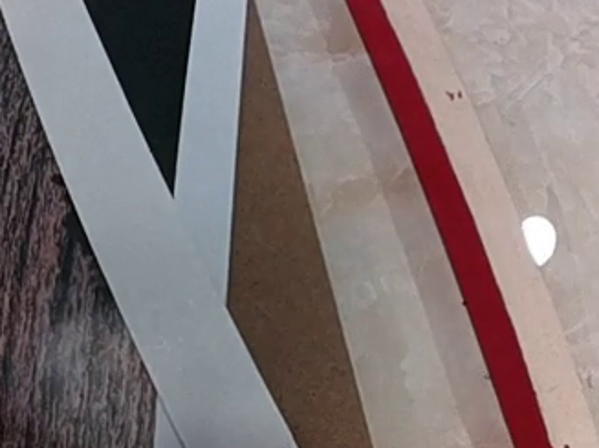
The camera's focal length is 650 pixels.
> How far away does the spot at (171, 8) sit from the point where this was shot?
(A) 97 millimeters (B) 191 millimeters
B
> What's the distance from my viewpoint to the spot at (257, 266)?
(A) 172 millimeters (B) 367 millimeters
A
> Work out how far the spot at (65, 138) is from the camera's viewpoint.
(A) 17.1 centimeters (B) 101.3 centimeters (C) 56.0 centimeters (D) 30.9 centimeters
A
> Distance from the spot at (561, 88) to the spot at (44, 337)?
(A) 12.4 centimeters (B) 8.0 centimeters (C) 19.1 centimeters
C
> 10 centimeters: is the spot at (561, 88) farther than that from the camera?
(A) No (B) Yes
B
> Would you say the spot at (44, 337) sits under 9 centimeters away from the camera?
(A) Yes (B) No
B
